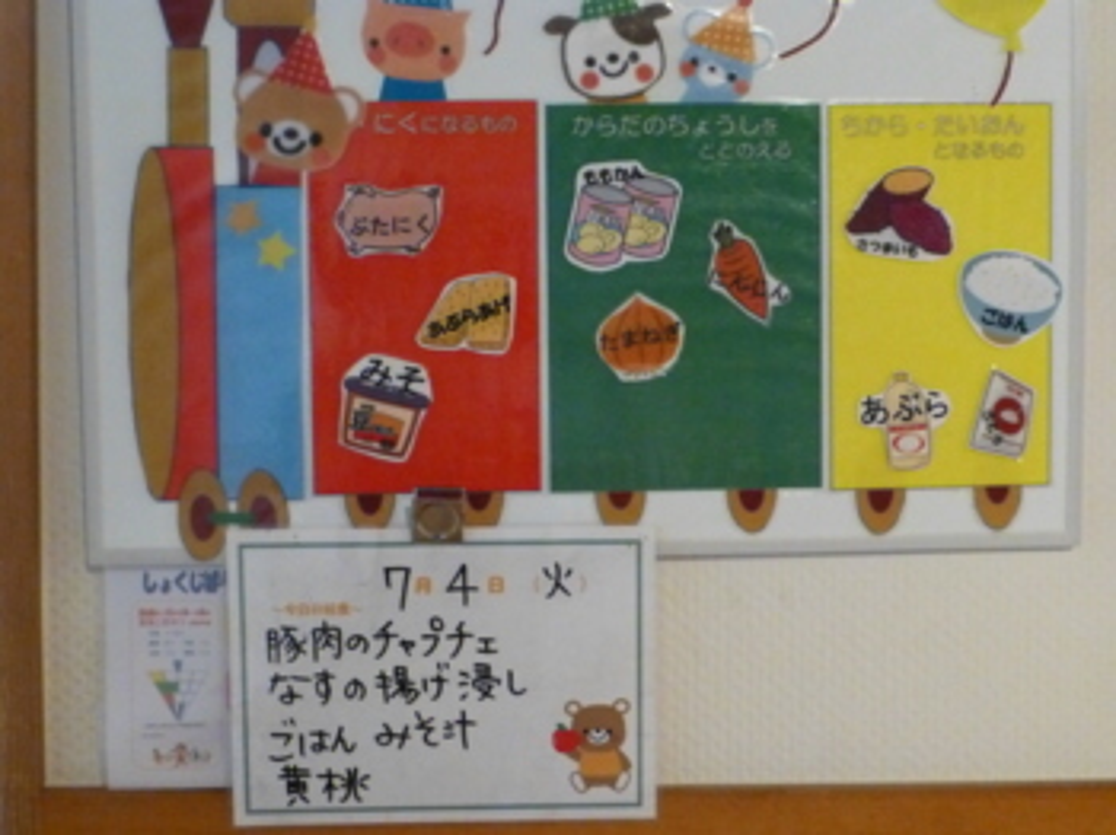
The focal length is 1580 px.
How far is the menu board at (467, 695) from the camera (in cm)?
111.2
